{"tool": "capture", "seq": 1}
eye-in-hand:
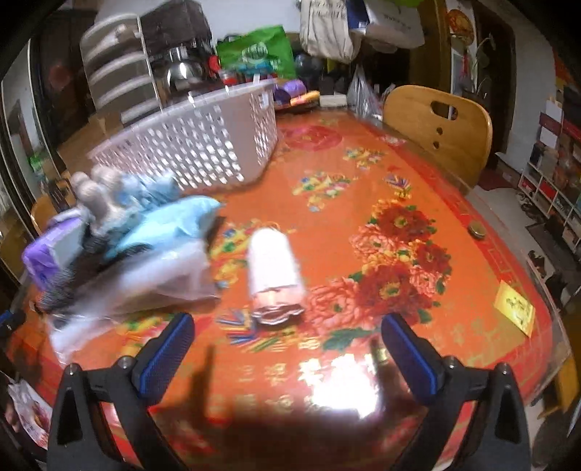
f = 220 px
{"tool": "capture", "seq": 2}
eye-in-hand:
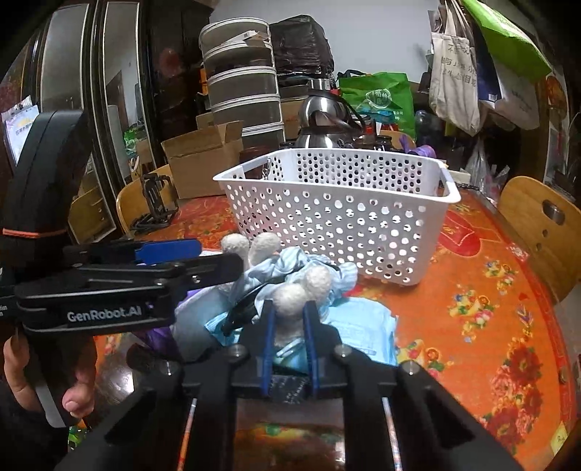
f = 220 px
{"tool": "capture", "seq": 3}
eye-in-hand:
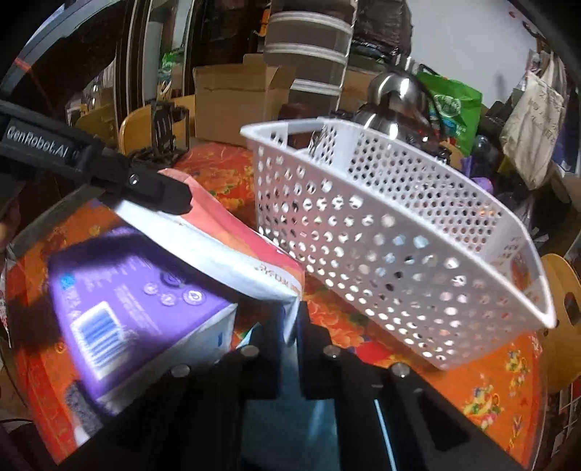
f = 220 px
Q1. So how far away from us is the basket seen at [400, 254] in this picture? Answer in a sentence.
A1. Seen from the camera, the basket seen at [400, 254] lies at a depth of 4.9 inches.

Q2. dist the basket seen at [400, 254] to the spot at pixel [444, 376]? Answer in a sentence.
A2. In the real scene, the basket seen at [400, 254] and the spot at pixel [444, 376] are separated by 6.1 inches, point to point.

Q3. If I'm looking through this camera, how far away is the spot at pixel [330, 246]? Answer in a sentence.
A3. The spot at pixel [330, 246] is at a depth of 6.6 inches.

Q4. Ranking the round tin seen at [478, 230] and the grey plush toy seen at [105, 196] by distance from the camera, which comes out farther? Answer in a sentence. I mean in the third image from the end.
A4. Between the grey plush toy seen at [105, 196] and the round tin seen at [478, 230], the one that lies farther from the camera is the round tin.

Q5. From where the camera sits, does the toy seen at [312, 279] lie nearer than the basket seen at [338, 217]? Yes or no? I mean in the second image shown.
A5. yes

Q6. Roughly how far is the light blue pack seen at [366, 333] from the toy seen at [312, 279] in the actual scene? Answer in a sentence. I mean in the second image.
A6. The segment joining the light blue pack seen at [366, 333] and the toy seen at [312, 279] has a length of 2.8 inches.

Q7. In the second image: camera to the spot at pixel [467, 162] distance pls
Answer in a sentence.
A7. Relative to the camera, the spot at pixel [467, 162] sits at a depth of 24.5 inches.

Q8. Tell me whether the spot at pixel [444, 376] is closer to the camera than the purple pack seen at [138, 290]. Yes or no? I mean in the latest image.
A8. no

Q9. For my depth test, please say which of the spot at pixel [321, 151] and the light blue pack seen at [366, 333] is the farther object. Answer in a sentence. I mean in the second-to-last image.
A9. Out of the spot at pixel [321, 151] and the light blue pack seen at [366, 333], the one further from the camera is the spot at pixel [321, 151].

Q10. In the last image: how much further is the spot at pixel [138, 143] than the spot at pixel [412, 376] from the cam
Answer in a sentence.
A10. Measured from the camera, the spot at pixel [138, 143] sits behind the spot at pixel [412, 376] by 14.7 inches.

